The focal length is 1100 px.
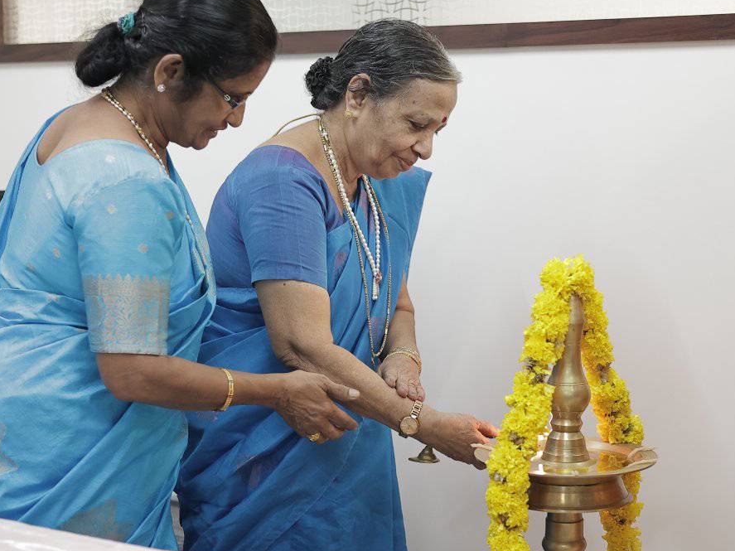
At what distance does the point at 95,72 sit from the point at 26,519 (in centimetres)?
75

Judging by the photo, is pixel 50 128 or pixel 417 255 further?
pixel 417 255

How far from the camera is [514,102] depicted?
8.39 feet

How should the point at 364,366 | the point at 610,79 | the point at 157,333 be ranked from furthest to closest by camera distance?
the point at 610,79 → the point at 364,366 → the point at 157,333

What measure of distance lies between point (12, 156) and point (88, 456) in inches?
73.8

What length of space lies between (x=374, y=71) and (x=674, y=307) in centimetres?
88

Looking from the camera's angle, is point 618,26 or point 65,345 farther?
point 618,26

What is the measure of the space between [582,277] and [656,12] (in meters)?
0.78

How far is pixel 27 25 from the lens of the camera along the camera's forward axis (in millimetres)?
3404

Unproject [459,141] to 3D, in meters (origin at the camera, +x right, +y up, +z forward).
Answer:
(0.22, 0.32, 2.64)

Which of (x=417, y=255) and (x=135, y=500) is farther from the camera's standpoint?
(x=417, y=255)

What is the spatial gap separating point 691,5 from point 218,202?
43.4 inches

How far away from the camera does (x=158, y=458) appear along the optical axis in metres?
1.89

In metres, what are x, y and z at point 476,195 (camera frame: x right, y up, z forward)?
(0.26, 0.19, 2.63)

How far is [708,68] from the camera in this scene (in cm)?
234

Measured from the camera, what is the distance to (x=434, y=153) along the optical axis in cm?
269

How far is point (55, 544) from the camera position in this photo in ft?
4.65

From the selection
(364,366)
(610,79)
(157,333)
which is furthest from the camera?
(610,79)

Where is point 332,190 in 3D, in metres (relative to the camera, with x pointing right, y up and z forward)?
(-0.07, 0.16, 2.14)

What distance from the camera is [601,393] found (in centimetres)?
212

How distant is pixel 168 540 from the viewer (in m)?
1.92

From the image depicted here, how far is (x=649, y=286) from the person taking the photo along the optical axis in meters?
2.45

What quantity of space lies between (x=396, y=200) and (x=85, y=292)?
0.80 metres
